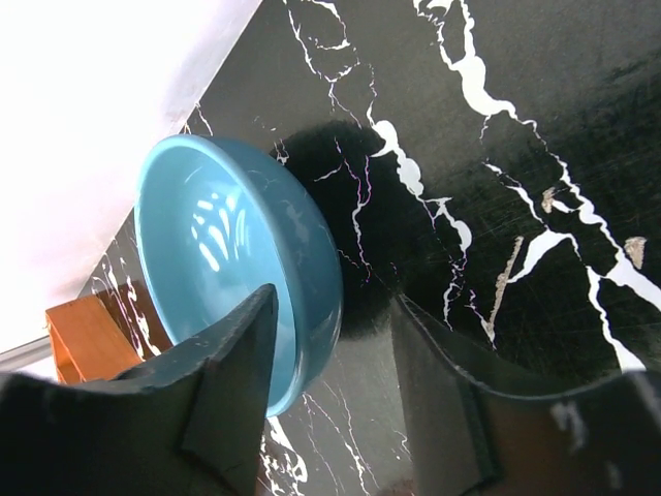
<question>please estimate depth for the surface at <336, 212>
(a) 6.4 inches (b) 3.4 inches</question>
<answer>a</answer>
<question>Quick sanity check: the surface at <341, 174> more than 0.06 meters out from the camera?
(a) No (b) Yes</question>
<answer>b</answer>
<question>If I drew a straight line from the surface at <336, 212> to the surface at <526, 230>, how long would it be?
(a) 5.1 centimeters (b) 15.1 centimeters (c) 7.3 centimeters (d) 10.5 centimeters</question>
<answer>c</answer>
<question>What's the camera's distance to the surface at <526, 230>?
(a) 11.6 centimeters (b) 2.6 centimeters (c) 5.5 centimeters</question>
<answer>a</answer>
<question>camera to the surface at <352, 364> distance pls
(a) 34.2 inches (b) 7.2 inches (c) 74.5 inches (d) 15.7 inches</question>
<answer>b</answer>
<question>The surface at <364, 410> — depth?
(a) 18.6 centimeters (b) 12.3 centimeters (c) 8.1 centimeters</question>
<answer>a</answer>
